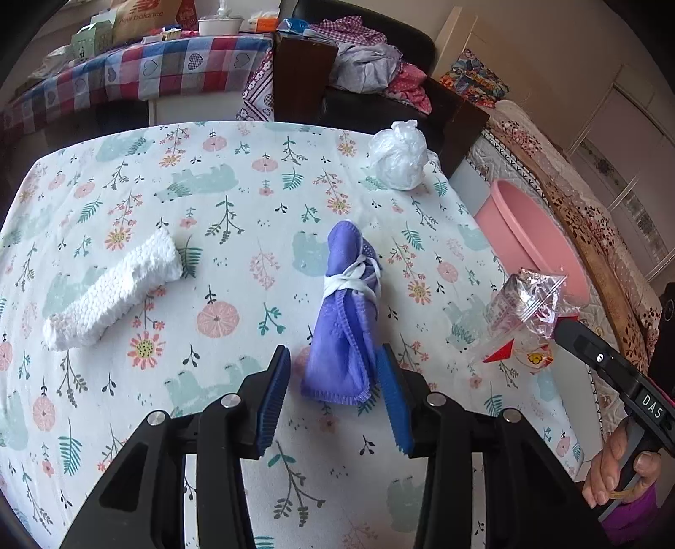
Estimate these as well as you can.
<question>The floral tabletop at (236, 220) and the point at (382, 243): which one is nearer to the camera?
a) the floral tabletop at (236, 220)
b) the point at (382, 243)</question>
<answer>a) the floral tabletop at (236, 220)</answer>
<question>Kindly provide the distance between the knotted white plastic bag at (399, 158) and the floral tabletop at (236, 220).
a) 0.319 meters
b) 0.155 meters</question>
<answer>b) 0.155 meters</answer>
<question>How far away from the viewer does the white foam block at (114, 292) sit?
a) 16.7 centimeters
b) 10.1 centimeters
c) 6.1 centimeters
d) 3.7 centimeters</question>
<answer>b) 10.1 centimeters</answer>
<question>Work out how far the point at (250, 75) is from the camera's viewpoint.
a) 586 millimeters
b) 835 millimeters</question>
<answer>a) 586 millimeters</answer>
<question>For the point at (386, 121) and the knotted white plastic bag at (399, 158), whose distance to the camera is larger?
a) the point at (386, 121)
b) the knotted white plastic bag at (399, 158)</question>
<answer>a) the point at (386, 121)</answer>
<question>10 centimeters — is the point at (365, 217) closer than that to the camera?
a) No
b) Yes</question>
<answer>a) No</answer>
